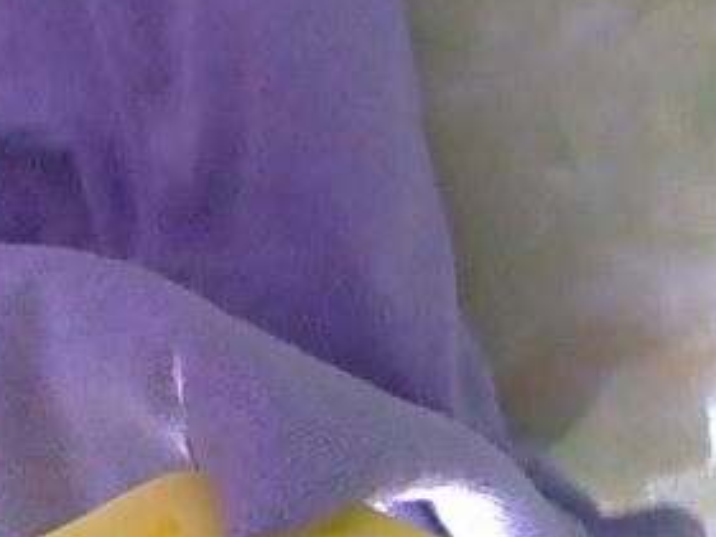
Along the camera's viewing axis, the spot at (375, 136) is 17.2 cm out.
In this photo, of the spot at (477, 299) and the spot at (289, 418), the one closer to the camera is the spot at (289, 418).
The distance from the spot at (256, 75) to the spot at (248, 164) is 1.6 cm.
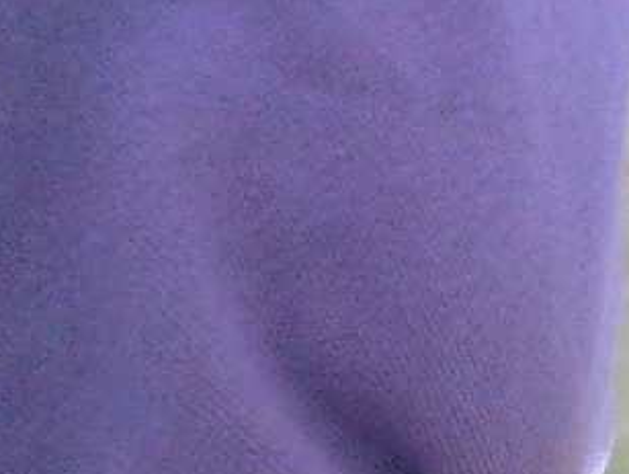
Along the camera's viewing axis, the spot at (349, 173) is 6.9 cm out.
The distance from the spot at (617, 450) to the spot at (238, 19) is 28.1 cm.
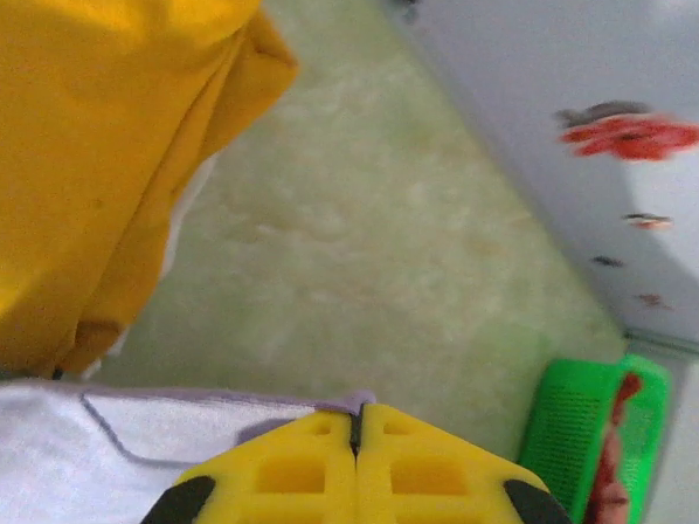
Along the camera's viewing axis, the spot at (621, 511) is 68.2 cm out.
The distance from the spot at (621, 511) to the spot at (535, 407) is 25.0 cm.
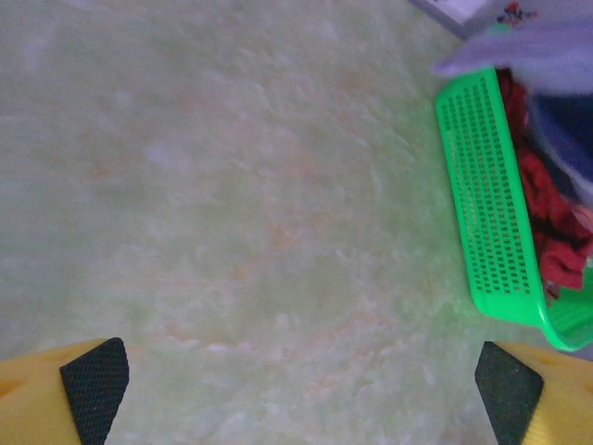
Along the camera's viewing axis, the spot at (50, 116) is 23.4 cm out.
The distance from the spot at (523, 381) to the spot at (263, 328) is 23.4 cm.
